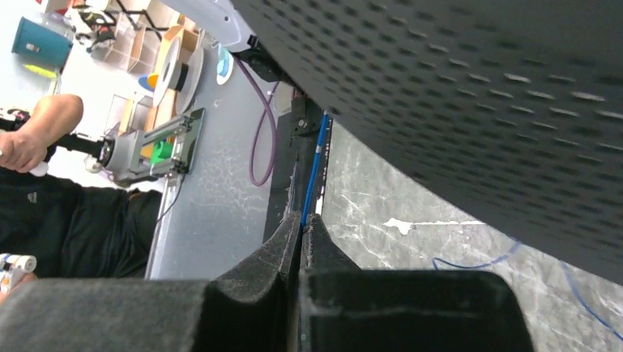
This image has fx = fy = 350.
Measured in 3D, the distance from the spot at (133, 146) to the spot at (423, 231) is 96.3 centimetres.
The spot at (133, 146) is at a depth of 106.4 centimetres.
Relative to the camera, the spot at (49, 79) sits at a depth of 244.2 centimetres.
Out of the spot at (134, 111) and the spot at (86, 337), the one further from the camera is the spot at (134, 111).
